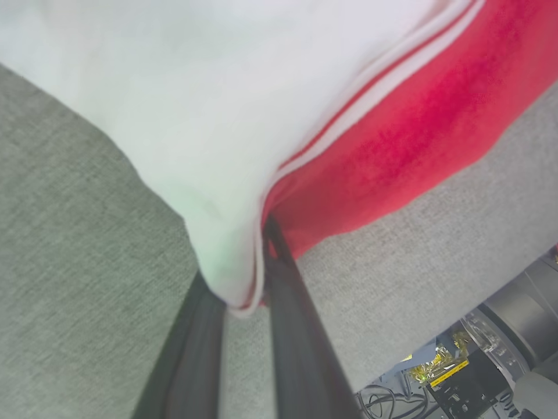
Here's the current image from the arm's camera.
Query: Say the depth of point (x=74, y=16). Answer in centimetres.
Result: Estimated at 5.8 centimetres.
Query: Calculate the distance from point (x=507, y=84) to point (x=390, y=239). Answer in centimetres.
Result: About 6.3 centimetres, straight-line.
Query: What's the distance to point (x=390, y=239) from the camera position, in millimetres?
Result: Around 110 millimetres.
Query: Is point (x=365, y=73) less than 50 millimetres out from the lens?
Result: No
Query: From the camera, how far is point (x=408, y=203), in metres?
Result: Roughly 0.105 metres.
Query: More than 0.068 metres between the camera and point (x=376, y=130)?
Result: Yes
